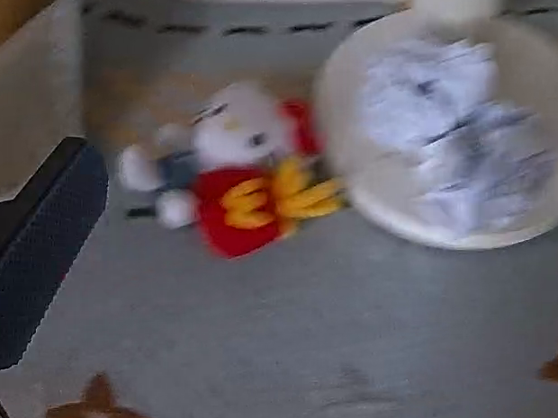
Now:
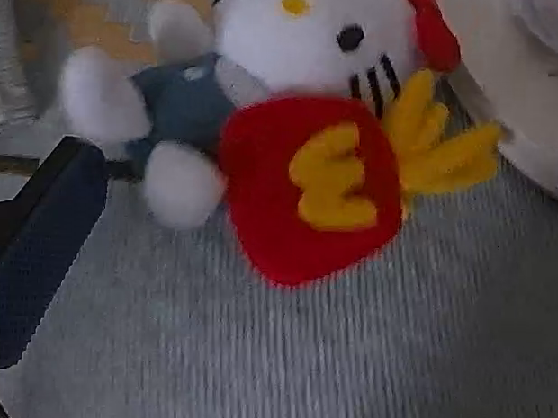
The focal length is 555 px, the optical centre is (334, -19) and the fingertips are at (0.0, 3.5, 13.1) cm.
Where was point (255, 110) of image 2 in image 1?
[210, 173]
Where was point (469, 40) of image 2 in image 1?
[333, 139]
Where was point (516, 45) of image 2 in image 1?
[360, 141]
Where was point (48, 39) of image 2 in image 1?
[105, 143]
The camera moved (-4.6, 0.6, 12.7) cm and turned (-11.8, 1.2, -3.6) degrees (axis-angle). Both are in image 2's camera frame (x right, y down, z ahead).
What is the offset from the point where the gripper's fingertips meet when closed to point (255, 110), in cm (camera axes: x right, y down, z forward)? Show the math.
In image 1: (210, 173)
Lens distortion: too large to triangulate
Estimated depth ≈ 10.7 cm
Right of the camera = (x − centre x) × depth / focal length = (255 − 334) × 10.7 / 555 = -1.5 cm
Down from the camera = (y − centre y) × depth / focal length = (110 − (-19)) × 10.7 / 555 = 2.5 cm
Offset = (right, down, depth) − fingertips = (-1.5, 2.5, 10.7) − (0.0, 3.5, 13.1) = (-1.5, -1.0, -2.4) cm
Between the fingers? maybe
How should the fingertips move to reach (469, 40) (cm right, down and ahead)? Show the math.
In image 1: (333, 139)
Lens distortion: small
Corrected for the turn = (333, 139) rotated by (11.8, -1.2, 3.6) degrees = (316, 20)
Parallax in x = 316 − 469 = -153 px
Pixels from centre = 316 − 334 = -18 px
Depth = (focal length × move right − pixels from centre × move ahead) / parallax = (555 × (-4.6) − (-18) × 12.7) / (-153) = (-2553 − (-228.6)) / (-153) = -2324.4 / (-153) = 15.2 cm
Right of the camera = (x − centre x) × depth / focal length = (469 − 334) × 15.2 / 555 = 3.7 cm
Down from the camera = (y − centre y) × depth / focal length = (40 − (-19)) × 15.2 / 555 = 1.6 cm
Offset = (right, down, depth) − fingertips = (3.7, 1.6, 15.2) − (0.0, 3.5, 13.1) = (3.7, -1.9, 2.1) cm
Between the fingers? no
